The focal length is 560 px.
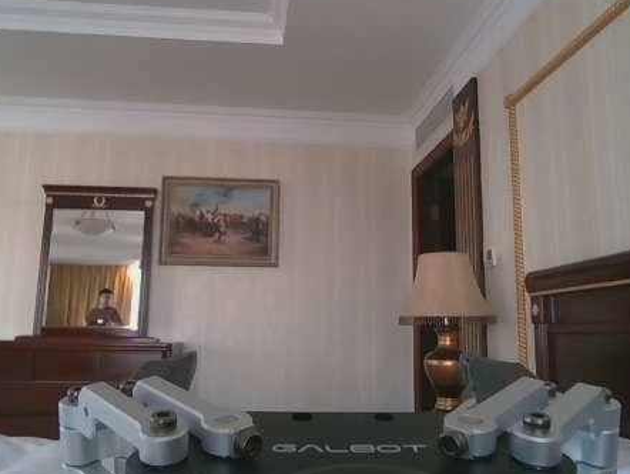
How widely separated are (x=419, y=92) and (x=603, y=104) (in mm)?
1877

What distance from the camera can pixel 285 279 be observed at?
3766 mm

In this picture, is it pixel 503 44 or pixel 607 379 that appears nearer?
pixel 607 379

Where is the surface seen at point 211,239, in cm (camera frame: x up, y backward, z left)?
(-1.5, -374.4, 69.4)

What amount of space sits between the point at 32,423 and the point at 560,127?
2.973m

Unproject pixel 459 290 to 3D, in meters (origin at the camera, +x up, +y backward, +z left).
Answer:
(-0.235, -2.459, -0.633)

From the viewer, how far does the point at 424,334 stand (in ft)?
11.950

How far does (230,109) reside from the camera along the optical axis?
3867 mm

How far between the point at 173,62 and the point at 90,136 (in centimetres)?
97.2

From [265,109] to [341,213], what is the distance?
2.940 ft

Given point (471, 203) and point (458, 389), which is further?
point (471, 203)

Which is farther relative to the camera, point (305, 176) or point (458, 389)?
point (305, 176)

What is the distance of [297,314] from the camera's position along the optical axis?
3.732m

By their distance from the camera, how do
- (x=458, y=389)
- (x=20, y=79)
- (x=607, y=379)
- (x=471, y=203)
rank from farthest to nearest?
(x=20, y=79) → (x=471, y=203) → (x=458, y=389) → (x=607, y=379)

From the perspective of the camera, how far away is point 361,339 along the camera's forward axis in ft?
12.309

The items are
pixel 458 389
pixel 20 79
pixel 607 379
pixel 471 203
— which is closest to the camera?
pixel 607 379

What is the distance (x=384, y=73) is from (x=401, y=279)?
137.8cm

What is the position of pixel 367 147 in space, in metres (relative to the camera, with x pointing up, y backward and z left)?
(0.634, -3.984, -0.370)

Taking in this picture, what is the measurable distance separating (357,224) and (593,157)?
7.035ft

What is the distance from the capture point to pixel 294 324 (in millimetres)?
3718

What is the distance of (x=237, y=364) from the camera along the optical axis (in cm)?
363.1

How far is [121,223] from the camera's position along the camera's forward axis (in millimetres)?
3657

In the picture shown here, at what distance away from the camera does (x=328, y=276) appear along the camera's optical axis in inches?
149.64
